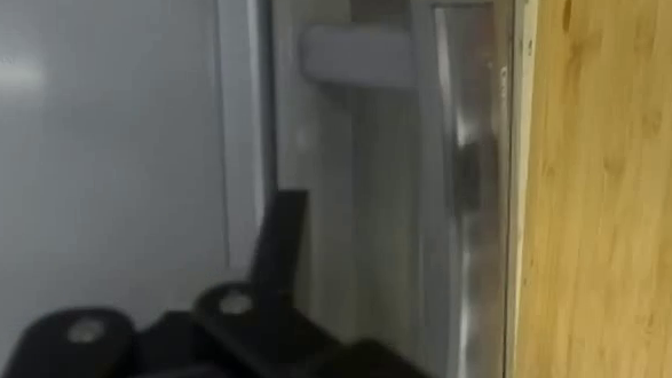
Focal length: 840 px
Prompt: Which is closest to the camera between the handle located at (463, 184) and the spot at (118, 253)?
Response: the handle located at (463, 184)

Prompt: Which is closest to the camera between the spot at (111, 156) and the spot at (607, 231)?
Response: the spot at (111, 156)

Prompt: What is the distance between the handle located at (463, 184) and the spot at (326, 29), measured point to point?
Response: 1.9 inches

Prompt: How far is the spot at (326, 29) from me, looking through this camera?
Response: 7.5 inches

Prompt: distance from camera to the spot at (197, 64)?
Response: 7.8 inches

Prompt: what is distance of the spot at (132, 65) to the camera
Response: 8.0 inches

